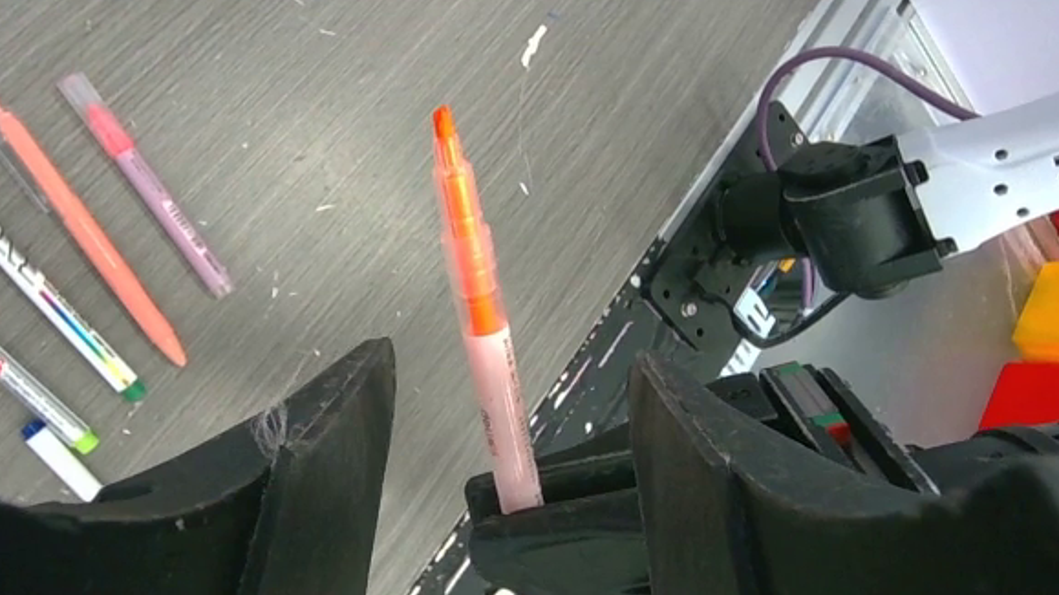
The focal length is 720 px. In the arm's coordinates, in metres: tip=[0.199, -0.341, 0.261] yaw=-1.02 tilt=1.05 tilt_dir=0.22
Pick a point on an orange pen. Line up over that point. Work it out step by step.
Orange pen: pixel (4, 129)
Where the gripper would land: (504, 350)
Error right in the picture ≈ -0.115 m
Error up in the picture ≈ 0.086 m
Picture right, in the arm's axes = (cos(yaw), sin(yaw)) = (cos(-1.02), sin(-1.02)) = (0.523, -0.852)
Picture up, in the arm's axes = (-sin(yaw), cos(yaw)) = (0.852, 0.523)
Move = error right × picture right + error up × picture up = -0.115 × (0.523, -0.852) + 0.086 × (0.852, 0.523) = (0.013, 0.143) m
Target = tip + move = (0.199, -0.341) + (0.013, 0.143) = (0.212, -0.198) m
Distance to move = √(0.013² + 0.143²) = 0.144 m
Lined up before moving (within 0.02 m)? 0.144 ≥ 0.02, so no
